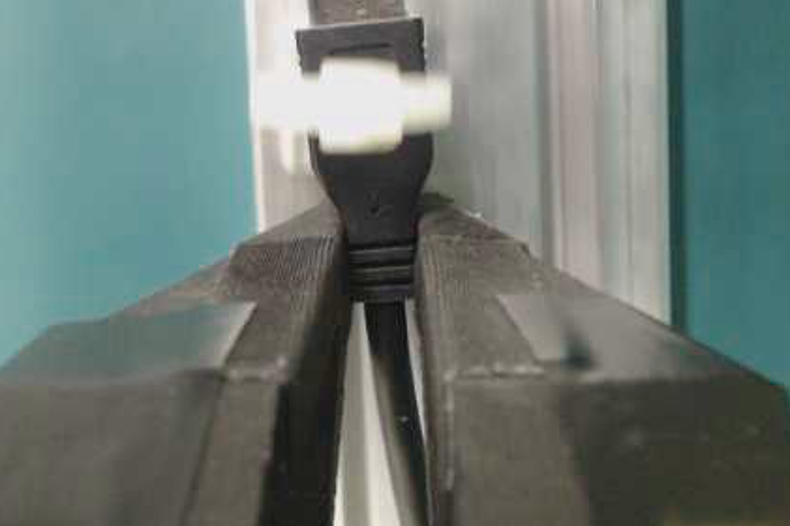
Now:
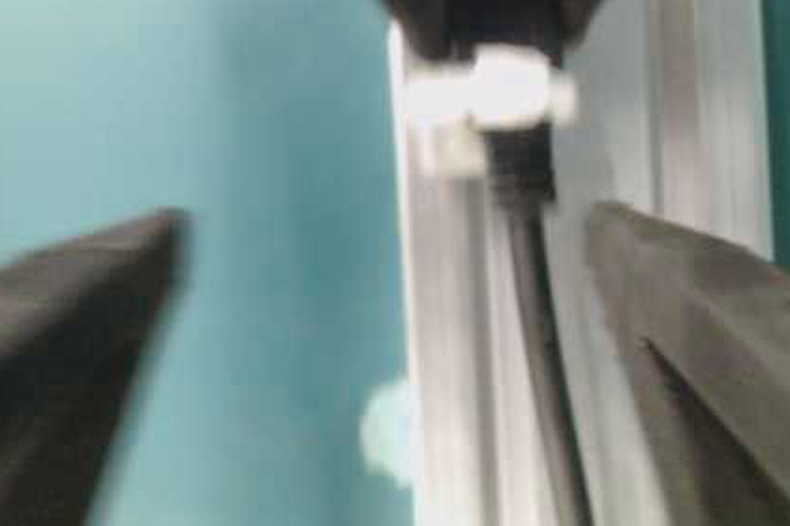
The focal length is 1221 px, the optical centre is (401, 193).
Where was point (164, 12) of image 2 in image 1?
out of view
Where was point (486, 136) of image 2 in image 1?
moved
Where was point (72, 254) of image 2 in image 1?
on the gripper
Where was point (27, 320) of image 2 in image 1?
on the gripper
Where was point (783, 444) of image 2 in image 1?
on the gripper
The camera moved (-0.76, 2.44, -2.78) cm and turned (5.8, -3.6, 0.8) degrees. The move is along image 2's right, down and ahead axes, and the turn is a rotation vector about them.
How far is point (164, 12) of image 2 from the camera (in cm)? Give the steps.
Same point in image 1: out of view, so can't triangulate
Estimated depth ≈ 23.3 cm
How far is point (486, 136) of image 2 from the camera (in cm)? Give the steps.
Same point in image 1: it moved, so can't triangulate
Estimated depth ≈ 16.4 cm
